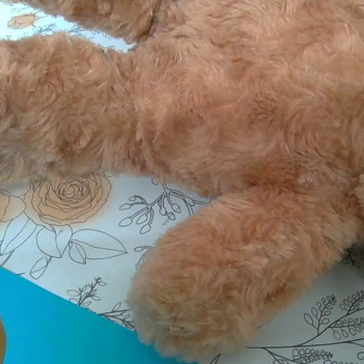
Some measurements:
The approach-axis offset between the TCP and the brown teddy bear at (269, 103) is 2.7 in.
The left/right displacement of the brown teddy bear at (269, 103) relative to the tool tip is 0.8 in right.
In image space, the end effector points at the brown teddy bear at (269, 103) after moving up.
